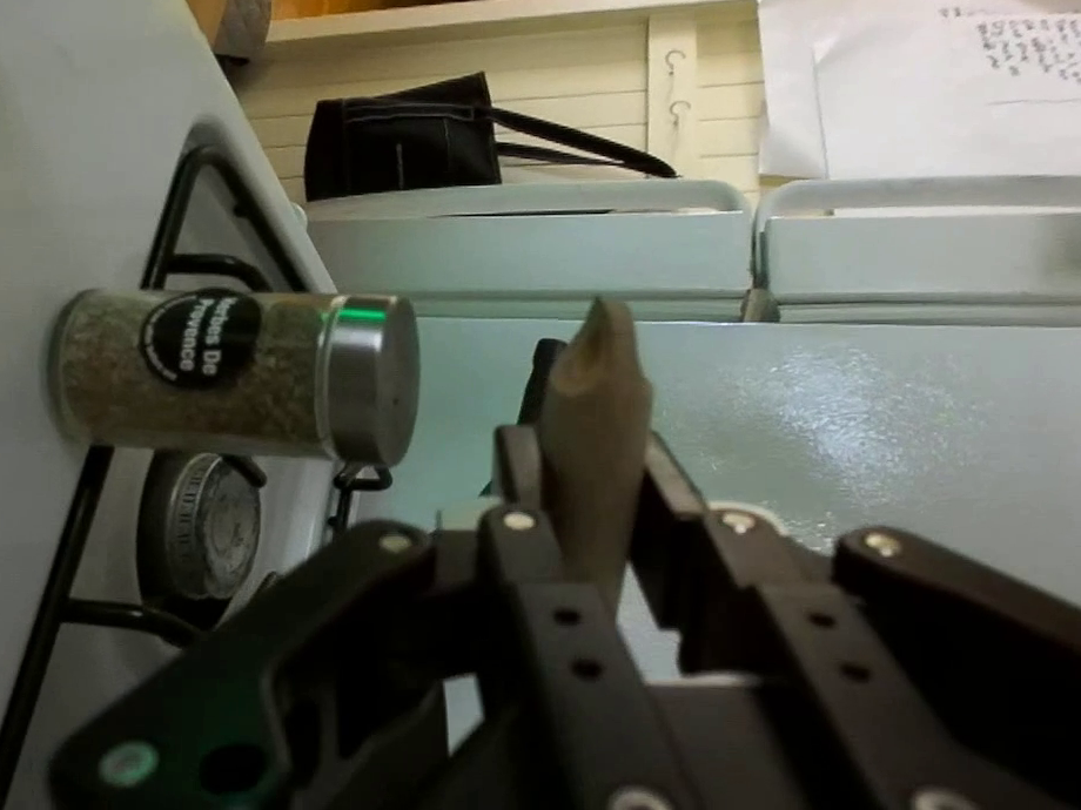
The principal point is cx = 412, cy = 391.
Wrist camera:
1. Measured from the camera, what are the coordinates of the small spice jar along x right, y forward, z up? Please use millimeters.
(-50, 209, 5)
